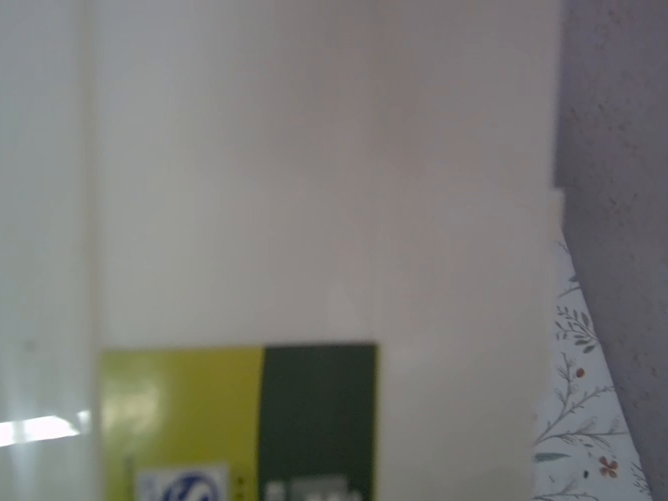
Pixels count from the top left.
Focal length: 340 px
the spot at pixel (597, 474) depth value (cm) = 28
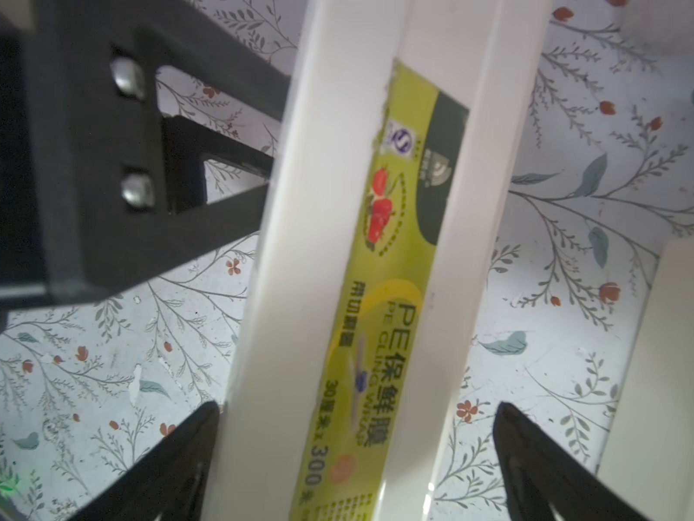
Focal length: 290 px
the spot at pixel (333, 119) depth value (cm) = 7
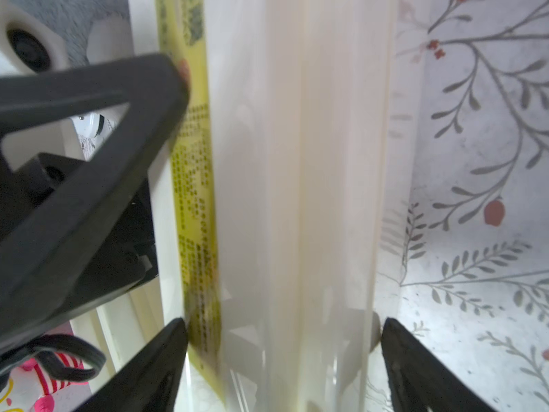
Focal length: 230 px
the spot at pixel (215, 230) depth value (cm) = 8
